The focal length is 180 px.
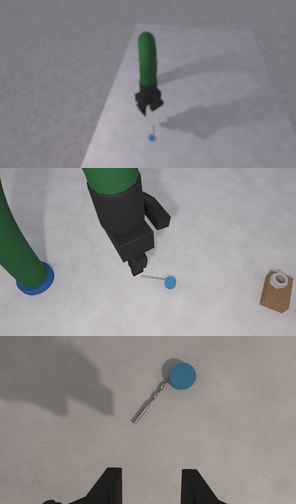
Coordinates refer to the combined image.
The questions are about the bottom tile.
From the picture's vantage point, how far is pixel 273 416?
0.727ft

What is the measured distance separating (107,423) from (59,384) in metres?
0.07

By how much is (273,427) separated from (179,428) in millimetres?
116

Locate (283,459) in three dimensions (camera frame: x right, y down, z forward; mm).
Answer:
(172, 50, 229)

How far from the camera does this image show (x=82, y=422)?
0.22 meters

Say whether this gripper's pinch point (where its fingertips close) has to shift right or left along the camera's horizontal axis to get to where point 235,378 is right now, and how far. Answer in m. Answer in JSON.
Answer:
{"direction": "right", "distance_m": 0.101}

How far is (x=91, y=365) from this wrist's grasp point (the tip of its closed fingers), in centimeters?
15.7

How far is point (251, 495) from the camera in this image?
0.23m

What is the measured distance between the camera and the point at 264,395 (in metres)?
0.22

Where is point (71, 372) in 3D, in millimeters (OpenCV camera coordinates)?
(-89, -55, 211)

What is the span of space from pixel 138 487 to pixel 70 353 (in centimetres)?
18.1

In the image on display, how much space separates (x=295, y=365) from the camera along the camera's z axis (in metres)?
0.21

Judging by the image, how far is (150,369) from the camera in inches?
8.34

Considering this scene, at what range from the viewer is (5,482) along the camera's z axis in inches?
8.94

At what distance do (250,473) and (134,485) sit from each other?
14.9 cm

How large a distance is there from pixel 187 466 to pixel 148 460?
5.1cm

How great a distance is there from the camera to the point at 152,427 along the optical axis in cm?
22.1

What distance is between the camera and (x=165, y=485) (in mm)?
231

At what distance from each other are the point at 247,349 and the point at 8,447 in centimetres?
30.9

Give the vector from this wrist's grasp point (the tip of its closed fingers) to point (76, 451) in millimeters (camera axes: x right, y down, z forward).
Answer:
(-90, -3, 109)

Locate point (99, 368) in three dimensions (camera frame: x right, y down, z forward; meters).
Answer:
(-0.056, -0.060, 0.211)
